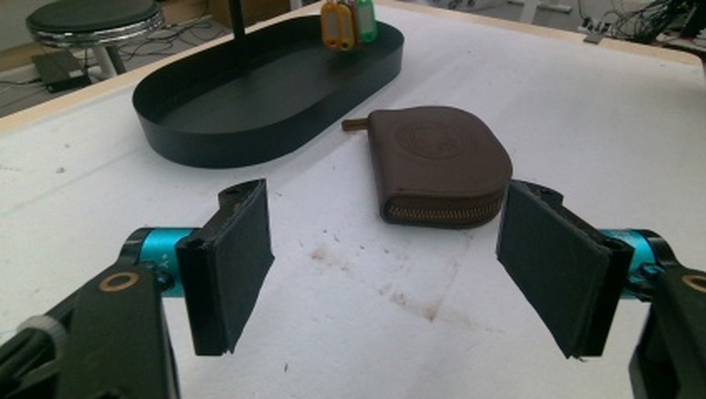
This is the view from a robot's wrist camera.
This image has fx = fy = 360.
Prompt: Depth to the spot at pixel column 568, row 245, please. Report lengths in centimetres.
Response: It's about 7.8 centimetres away.

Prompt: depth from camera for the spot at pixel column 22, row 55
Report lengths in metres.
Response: 1.734 metres or so.

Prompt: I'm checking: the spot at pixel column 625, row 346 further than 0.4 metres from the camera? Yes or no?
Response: no

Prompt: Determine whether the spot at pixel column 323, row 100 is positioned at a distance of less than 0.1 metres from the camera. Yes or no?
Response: no

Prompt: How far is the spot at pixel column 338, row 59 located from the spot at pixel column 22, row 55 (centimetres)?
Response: 212.7 centimetres or so.

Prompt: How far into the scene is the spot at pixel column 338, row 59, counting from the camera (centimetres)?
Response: 41.3 centimetres, roughly.

